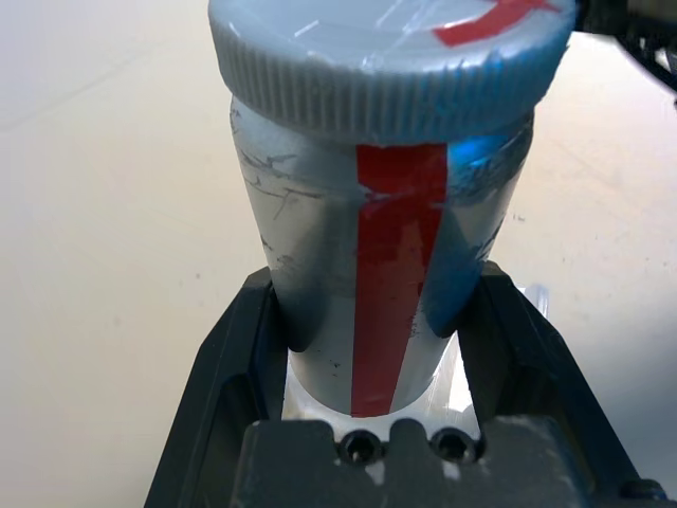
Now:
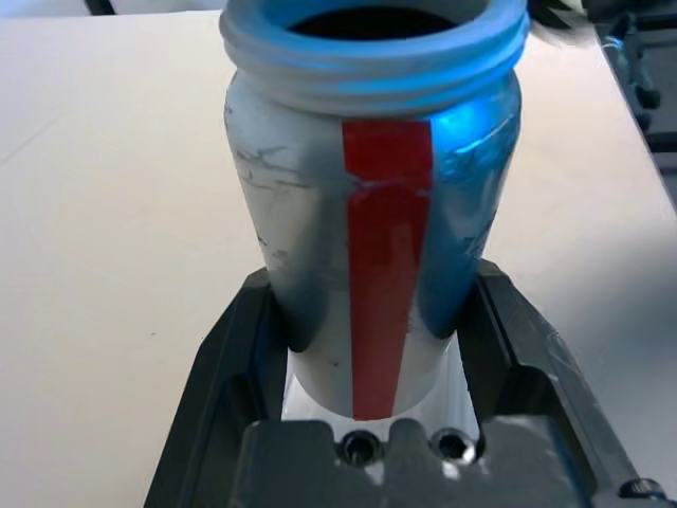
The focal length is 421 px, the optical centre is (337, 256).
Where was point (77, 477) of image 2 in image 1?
[125, 397]
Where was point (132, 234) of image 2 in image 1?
[203, 186]
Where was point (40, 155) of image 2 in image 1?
[123, 100]
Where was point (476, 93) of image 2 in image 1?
moved
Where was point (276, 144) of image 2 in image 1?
moved
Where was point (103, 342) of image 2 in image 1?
[163, 278]
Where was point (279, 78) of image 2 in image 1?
moved
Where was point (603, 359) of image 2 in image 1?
[665, 396]
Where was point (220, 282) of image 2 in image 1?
hidden
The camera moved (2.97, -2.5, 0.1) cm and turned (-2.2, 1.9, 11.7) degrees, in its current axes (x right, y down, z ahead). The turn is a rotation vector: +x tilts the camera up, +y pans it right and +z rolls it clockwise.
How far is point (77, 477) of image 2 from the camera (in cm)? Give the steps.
Match in image 1: (125, 397)
Lens distortion: small
Without the rotation = (125, 397) rotated by (2.2, -1.9, -11.7) degrees = (142, 423)
Disparity in x = 142 - 77 = 65 px
Pixels from centre = 142 - 337 = -195 px
Depth = (focal length × move right - pixels from centre × move ahead) / disparity = (421 × 2.97 - (-195) × 0.1) / 65 = (1250.37 - (-19.5)) / 65 = 1269.87 / 65 = 19.5 cm
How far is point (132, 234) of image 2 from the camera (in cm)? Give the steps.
Match in image 1: (203, 186)
Lens distortion: small
Without the rotation = (203, 186) rotated by (2.2, -1.9, -11.7) degrees = (173, 199)
Disparity in x = 173 - 132 = 41 px
Pixels from centre = 173 - 337 = -164 px
Depth = (focal length × move right - pixels from centre × move ahead) / disparity = (421 × 2.97 - (-164) × 0.1) / 41 = (1250.37 - (-16.4)) / 41 = 1266.77 / 41 = 30.9 cm
